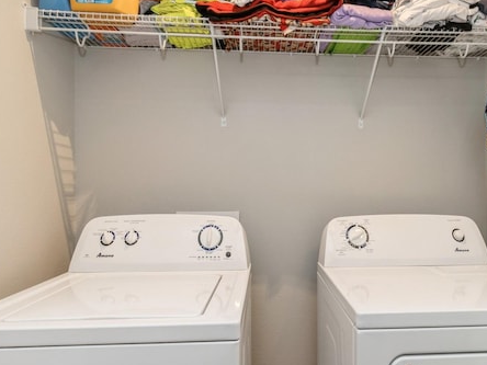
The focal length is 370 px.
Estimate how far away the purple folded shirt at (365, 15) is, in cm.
139.2
